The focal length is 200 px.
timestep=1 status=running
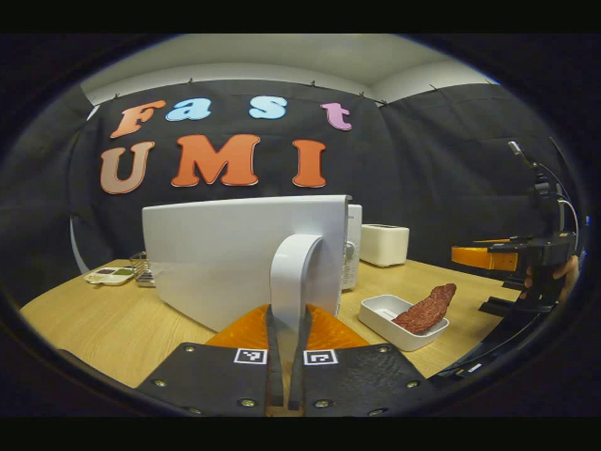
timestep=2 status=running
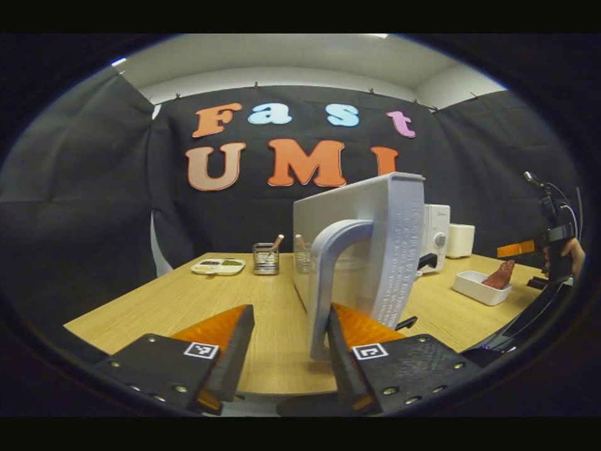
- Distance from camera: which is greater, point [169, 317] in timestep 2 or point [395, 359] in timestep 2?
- Point [169, 317] in timestep 2 is the farther one.
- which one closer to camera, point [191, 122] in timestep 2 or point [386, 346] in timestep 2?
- It's point [386, 346] in timestep 2.
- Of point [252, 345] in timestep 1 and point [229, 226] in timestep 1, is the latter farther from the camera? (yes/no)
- Yes.
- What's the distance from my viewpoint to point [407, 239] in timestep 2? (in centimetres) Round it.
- Looks like 12 cm.
